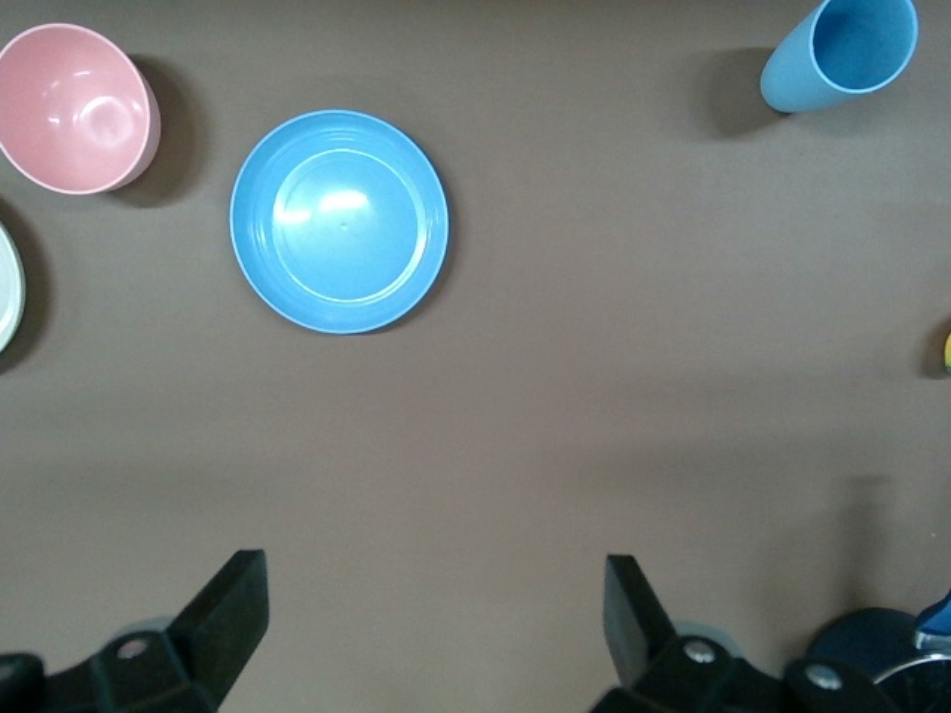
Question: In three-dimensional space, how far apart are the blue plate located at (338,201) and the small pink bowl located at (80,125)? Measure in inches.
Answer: roughly 9.5 inches

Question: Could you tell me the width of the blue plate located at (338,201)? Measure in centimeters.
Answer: 19.7 centimeters or so.

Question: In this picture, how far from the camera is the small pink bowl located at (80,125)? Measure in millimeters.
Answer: About 518 millimeters.

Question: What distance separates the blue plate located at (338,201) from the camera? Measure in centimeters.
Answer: Depth: 53.2 centimeters.

